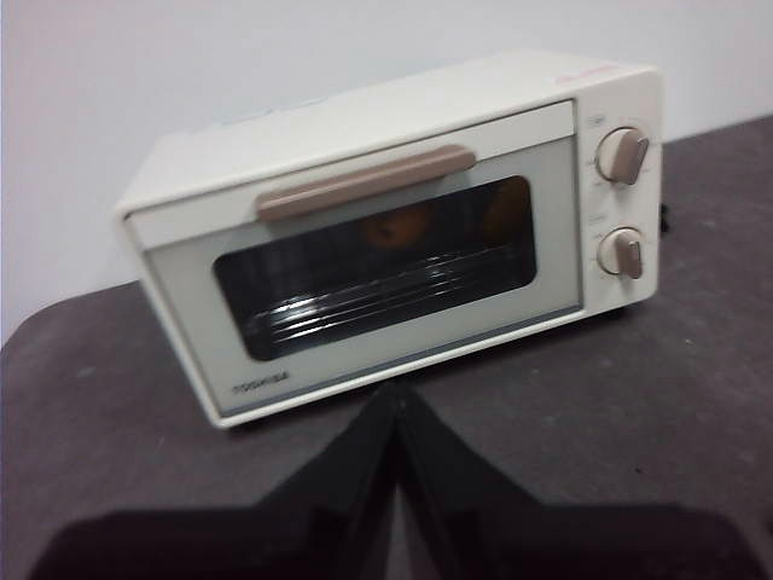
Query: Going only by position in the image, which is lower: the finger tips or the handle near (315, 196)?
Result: the finger tips
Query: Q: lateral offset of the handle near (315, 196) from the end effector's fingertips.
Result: 0.048 meters to the left
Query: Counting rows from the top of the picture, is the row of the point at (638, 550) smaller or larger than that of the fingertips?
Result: larger
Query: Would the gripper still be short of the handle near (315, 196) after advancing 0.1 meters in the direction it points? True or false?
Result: true
